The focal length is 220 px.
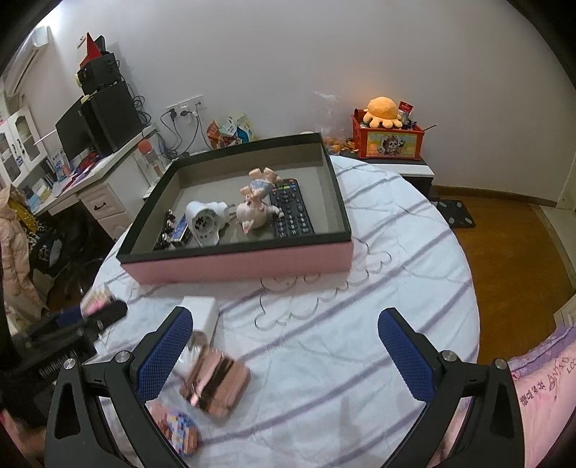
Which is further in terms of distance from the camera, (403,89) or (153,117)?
(153,117)

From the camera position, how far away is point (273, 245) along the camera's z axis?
0.204m

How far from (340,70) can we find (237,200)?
975 millimetres

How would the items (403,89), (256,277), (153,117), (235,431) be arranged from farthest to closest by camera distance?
(153,117)
(403,89)
(256,277)
(235,431)

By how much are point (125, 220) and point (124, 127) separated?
0.518 metres

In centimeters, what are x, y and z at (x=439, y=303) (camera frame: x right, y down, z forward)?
(15.8, 5.8, 18.1)

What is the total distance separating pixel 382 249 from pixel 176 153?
4.574 ft

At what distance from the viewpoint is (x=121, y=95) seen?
0.755m

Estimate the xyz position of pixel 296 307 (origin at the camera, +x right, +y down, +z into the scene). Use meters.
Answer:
(0.013, 0.060, 0.214)

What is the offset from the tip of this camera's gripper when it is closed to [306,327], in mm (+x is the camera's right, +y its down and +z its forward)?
(21, 39, 69)

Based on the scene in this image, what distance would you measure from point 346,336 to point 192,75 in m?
1.311

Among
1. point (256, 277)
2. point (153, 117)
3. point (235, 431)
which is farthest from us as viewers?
point (153, 117)

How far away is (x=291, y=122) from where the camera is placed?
3.449ft

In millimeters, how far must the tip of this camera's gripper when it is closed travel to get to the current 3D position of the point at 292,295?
96

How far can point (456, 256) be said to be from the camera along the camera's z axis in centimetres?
21.1

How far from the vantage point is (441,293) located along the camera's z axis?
0.187 meters

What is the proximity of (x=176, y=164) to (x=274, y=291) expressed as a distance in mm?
321

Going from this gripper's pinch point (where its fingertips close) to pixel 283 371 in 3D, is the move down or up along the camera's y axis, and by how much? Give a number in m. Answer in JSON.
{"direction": "down", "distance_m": 0.073}

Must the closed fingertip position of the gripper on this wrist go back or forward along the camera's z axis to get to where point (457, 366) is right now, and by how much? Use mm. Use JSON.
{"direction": "back", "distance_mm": 76}

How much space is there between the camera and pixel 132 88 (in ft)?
2.762

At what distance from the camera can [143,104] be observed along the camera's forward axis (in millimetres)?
946

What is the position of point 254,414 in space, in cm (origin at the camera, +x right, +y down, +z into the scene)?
(-2.5, 14.4, 15.0)

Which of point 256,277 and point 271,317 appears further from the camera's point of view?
point 256,277

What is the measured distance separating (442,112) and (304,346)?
1.393 metres

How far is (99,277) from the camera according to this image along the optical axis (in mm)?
288

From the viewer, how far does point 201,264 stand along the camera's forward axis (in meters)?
0.225
